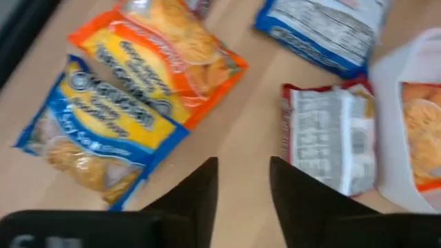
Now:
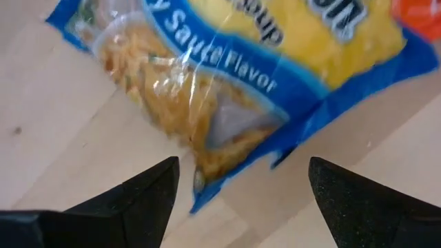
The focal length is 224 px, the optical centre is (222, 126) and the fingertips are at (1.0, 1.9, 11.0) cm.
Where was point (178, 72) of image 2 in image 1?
[85, 159]
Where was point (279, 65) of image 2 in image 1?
[131, 146]
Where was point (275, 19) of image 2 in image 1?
[124, 128]
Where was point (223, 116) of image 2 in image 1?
[110, 173]
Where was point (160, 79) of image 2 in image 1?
[77, 163]
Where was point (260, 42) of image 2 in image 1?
[120, 138]
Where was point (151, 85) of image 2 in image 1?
[75, 167]
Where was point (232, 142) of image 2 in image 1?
[118, 183]
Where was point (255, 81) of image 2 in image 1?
[122, 155]
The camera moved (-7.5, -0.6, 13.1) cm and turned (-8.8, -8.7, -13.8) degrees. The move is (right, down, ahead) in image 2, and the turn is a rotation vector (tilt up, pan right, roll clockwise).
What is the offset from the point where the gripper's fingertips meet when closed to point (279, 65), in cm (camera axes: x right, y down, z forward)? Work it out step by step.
Match in image 1: (131, 146)
Lens distortion: small
Without the rotation = (131, 146) rotated by (8.8, 8.7, 13.8) degrees = (170, 94)
Parallax in x = 170 - 279 = -109 px
Pixels from centre = 170 - 222 = -52 px
Depth = (focal length * move right - pixels from centre * move ahead) / parallax = (224 * (-7.5) - (-52) * 13.1) / (-109) = (-1680 - (-681.2)) / (-109) = -998.8 / (-109) = 9.2 cm
Right of the camera = (x - centre x) * depth / focal length = (279 - 222) * 9.2 / 224 = 2.3 cm
Down from the camera = (y - centre y) * depth / focal length = (65 - 126) * 9.2 / 224 = -2.5 cm
From the fingertips = (right, down, depth) - fingertips = (2.3, -2.5, 9.2) - (1.0, 1.9, 11.0) = (1.3, -4.4, -1.8) cm
Would closing now pinch that exact spot? no
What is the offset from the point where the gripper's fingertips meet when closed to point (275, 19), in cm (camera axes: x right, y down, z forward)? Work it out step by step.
Match in image 1: (124, 128)
Lens distortion: small
Without the rotation = (124, 128) rotated by (8.8, 8.7, 13.8) degrees = (167, 76)
Parallax in x = 167 - 275 = -108 px
Pixels from centre = 167 - 222 = -55 px
Depth = (focal length * move right - pixels from centre * move ahead) / parallax = (224 * (-7.5) - (-55) * 13.1) / (-108) = (-1680 - (-720.5)) / (-108) = -959.5 / (-108) = 8.9 cm
Right of the camera = (x - centre x) * depth / focal length = (275 - 222) * 8.9 / 224 = 2.1 cm
Down from the camera = (y - centre y) * depth / focal length = (19 - 126) * 8.9 / 224 = -4.3 cm
From the fingertips = (right, down, depth) - fingertips = (2.1, -4.3, 8.9) - (1.0, 1.9, 11.0) = (1.1, -6.2, -2.1) cm
Would closing now pinch that exact spot? no
